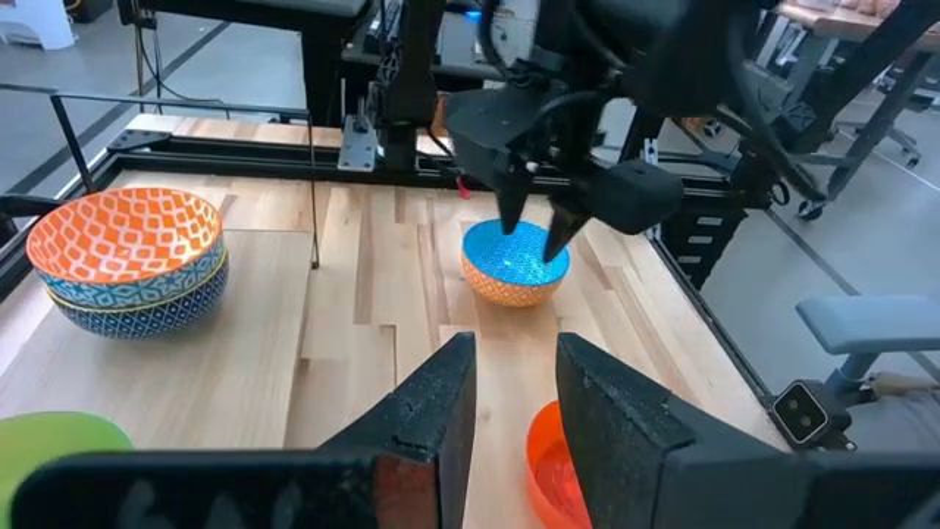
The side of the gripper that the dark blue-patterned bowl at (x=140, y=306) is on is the left.
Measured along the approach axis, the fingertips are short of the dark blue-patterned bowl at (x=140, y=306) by 20.6 cm.
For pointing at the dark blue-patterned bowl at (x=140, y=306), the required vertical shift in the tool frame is down.
